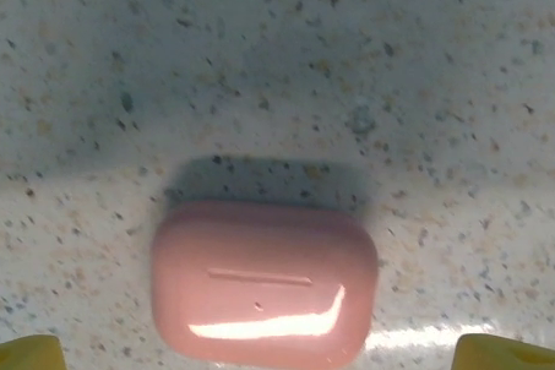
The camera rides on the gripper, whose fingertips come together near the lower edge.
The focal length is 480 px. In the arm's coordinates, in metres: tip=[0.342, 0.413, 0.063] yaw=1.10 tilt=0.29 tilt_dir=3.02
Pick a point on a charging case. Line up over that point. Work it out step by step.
Charging case: pixel (264, 288)
Spot straight below the gripper: (269, 294)
Gap right in the picture: about 0.000 m
Gap up in the picture: about 0.001 m
Picture right, in the arm's axes = (cos(yaw), sin(yaw)) = (cos(1.10), sin(1.10)) = (0.454, 0.891)
Picture up, in the arm's axes = (-sin(yaw), cos(yaw)) = (-0.891, 0.454)
Move = gap right * picture right + gap up * picture up = 0.000 * (0.454, 0.891) + 0.001 * (-0.891, 0.454) = (-0.001, 0.000) m
Goal = tip + move = (0.342, 0.413) + (-0.001, 0.000) = (0.341, 0.413) m
Length of the move = sqrt((-0.001)^2 + 0.000^2) = 0.001 m
Lined up to begin with (within 0.02 m)? 0.001 < 0.02, so yes
